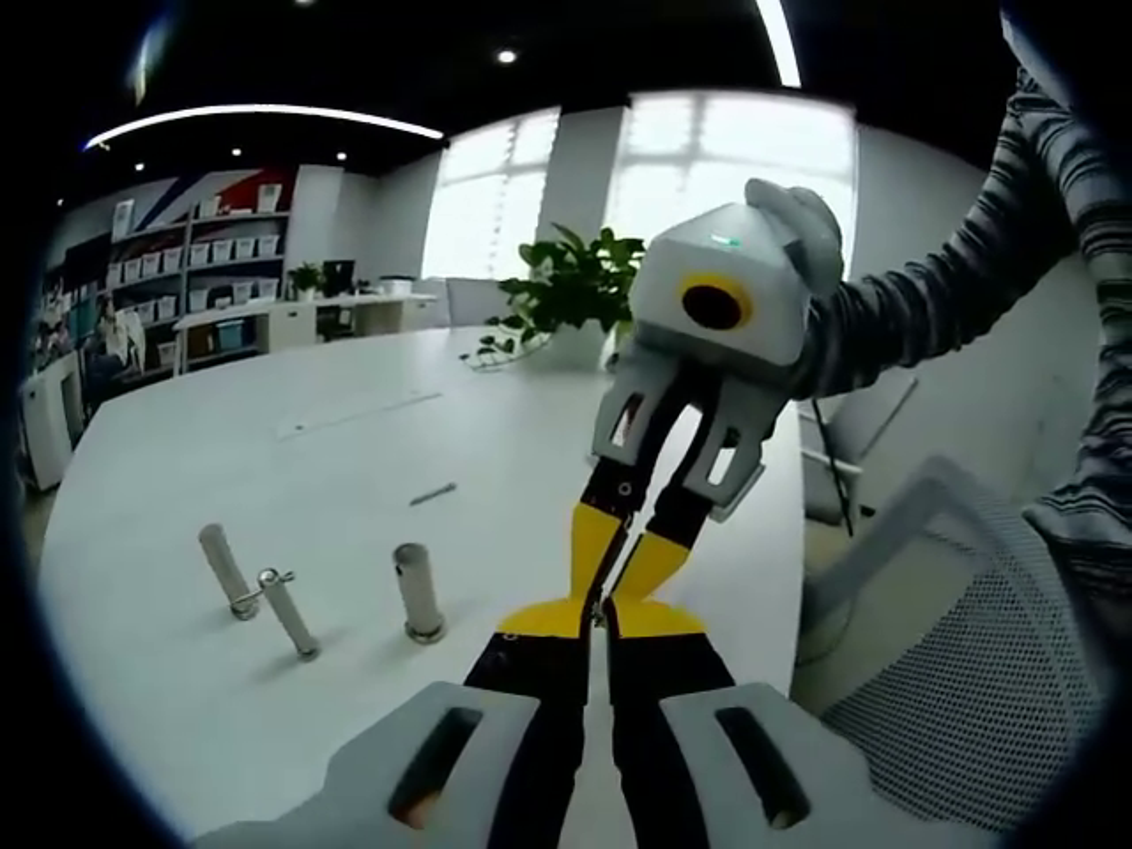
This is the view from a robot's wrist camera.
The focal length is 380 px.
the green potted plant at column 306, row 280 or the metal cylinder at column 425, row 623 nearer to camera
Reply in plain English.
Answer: The metal cylinder.
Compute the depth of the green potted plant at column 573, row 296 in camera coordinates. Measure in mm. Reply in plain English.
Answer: Close to 830 millimeters.
